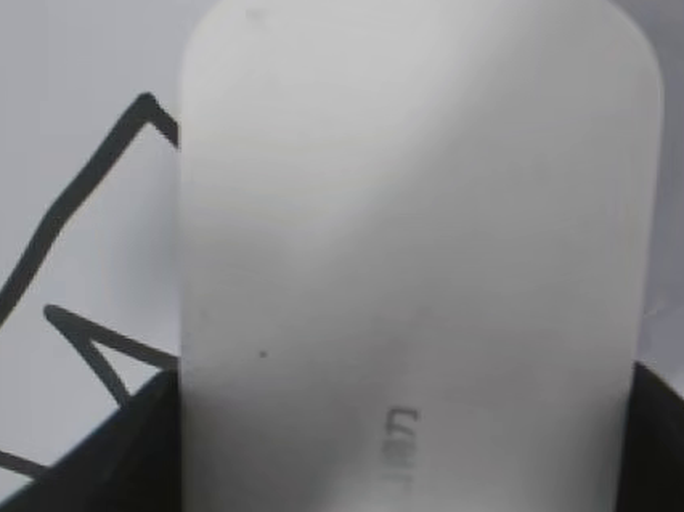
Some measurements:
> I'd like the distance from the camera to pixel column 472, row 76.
9.5 centimeters, roughly.
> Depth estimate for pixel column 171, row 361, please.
I'd say 15.3 centimeters.
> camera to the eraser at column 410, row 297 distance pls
Looks like 10.0 centimeters.
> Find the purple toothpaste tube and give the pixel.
I can't answer that: there isn't a purple toothpaste tube in the photo.
